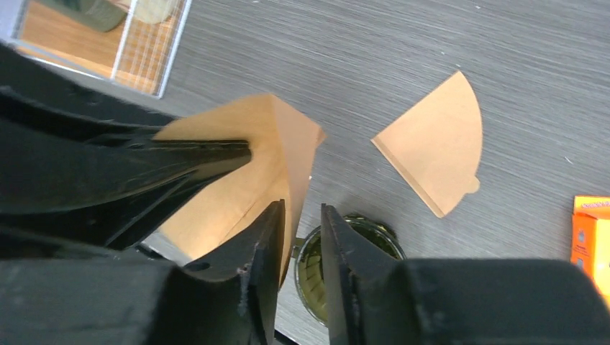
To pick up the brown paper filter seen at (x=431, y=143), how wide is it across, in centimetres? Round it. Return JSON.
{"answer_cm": 10}
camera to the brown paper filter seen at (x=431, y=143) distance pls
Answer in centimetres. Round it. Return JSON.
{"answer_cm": 34}
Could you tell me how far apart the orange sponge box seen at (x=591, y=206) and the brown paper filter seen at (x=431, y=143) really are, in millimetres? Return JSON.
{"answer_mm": 159}
